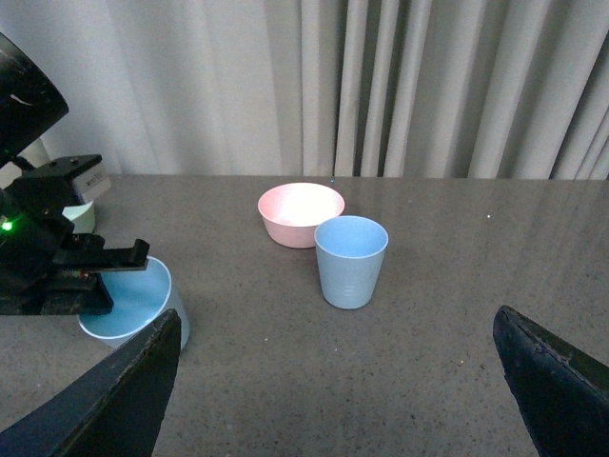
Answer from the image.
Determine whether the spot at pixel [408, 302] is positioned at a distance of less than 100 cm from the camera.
Yes.
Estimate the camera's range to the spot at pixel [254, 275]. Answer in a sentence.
In camera coordinates, the spot at pixel [254, 275] has a depth of 46.7 cm.
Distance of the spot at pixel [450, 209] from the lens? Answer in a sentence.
The camera depth at the spot at pixel [450, 209] is 59.9 cm.
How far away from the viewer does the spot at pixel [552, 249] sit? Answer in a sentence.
In this image, the depth of the spot at pixel [552, 249] is roughly 50.8 cm.
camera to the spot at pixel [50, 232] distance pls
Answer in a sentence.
Relative to the camera, the spot at pixel [50, 232] sits at a depth of 24.8 cm.
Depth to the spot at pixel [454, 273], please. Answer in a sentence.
The estimated depth of the spot at pixel [454, 273] from the camera is 46.7 cm.
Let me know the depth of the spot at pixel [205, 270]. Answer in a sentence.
Looking through the camera, the spot at pixel [205, 270] is about 47.5 cm away.
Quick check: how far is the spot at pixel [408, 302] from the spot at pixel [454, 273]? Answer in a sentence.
From the spot at pixel [408, 302] to the spot at pixel [454, 273] it is 8.4 cm.
